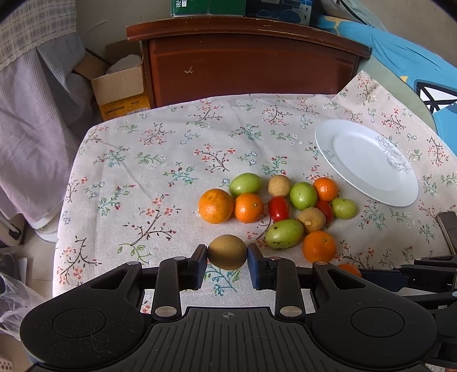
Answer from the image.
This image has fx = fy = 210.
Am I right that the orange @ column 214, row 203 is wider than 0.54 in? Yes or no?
Yes.
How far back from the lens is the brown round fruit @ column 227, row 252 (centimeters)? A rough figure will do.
About 14 cm.
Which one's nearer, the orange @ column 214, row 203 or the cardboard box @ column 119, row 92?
The orange.
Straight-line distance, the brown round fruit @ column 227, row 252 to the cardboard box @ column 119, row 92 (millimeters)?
About 460 mm.
